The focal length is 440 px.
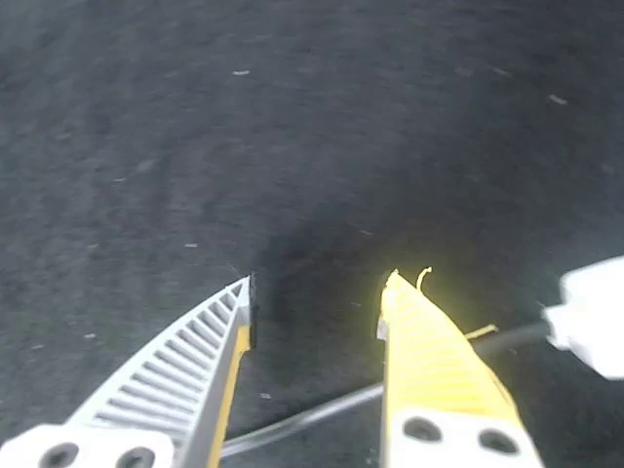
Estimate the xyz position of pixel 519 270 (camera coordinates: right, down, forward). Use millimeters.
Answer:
(66, 13, 135)

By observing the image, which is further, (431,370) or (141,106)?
(141,106)

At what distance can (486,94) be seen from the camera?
0.13m

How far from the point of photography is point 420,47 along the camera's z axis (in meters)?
0.13

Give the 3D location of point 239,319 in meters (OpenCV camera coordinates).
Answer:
(-0.015, 0.022, 0.106)

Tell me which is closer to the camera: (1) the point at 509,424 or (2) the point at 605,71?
(1) the point at 509,424

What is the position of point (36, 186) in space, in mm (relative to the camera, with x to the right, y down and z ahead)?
(-76, -12, 129)

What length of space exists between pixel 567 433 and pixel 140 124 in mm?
163

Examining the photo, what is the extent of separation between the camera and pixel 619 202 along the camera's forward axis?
0.13 meters

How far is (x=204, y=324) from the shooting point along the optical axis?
101 millimetres

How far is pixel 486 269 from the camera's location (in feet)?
0.44

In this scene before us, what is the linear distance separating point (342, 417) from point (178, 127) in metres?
0.10

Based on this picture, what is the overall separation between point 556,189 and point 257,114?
0.09m

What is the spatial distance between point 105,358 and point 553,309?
13.7 centimetres

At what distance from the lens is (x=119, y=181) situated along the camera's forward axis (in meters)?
0.13

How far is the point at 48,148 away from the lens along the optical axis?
128 millimetres

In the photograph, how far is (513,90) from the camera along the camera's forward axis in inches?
5.04

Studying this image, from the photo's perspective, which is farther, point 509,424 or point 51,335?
point 51,335

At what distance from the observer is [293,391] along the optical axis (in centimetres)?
13.9

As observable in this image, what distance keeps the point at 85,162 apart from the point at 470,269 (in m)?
0.12
